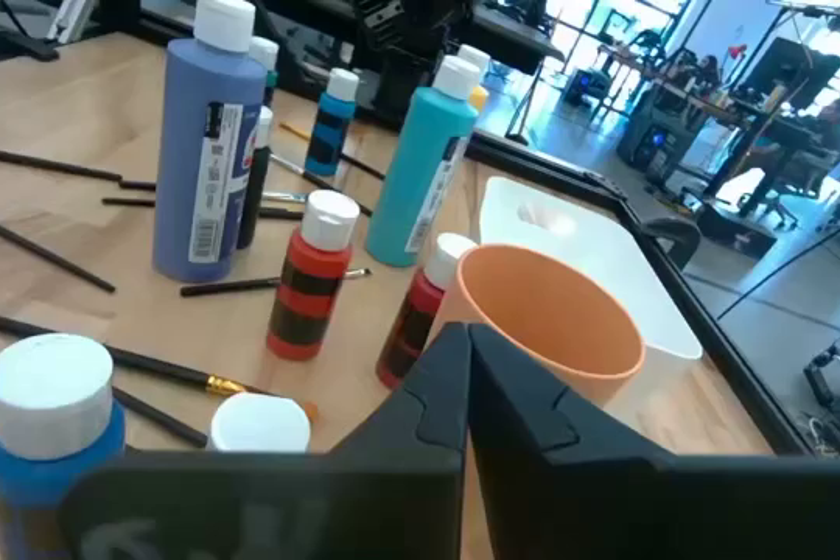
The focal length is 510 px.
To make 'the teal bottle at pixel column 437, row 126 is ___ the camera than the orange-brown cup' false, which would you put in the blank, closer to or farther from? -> Closer to.
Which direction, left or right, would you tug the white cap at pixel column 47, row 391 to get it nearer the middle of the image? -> Right.
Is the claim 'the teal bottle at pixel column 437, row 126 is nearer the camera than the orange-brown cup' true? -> No.
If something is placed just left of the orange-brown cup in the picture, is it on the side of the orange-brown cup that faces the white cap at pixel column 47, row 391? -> Yes.
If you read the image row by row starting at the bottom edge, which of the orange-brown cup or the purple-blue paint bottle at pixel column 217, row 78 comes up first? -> The orange-brown cup.
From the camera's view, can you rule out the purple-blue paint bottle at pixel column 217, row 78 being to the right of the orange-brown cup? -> Yes.
